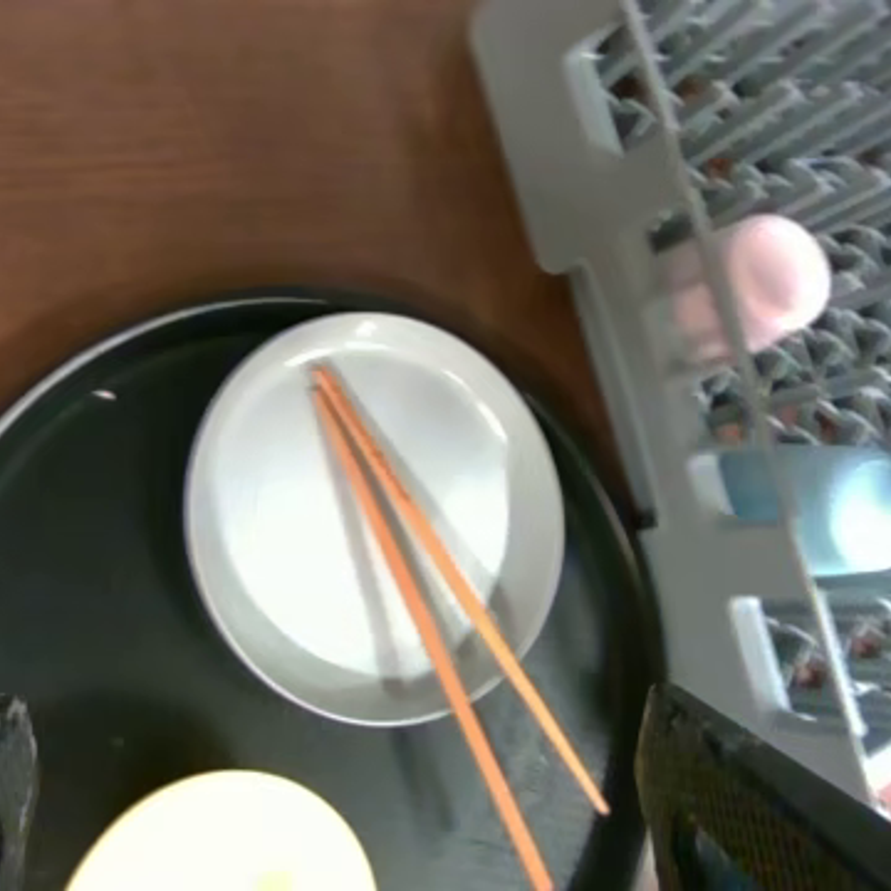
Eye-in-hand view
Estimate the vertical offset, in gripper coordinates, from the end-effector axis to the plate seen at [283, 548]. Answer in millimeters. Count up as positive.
-128
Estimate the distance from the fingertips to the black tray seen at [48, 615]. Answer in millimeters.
259
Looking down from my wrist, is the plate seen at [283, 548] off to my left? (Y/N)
Y
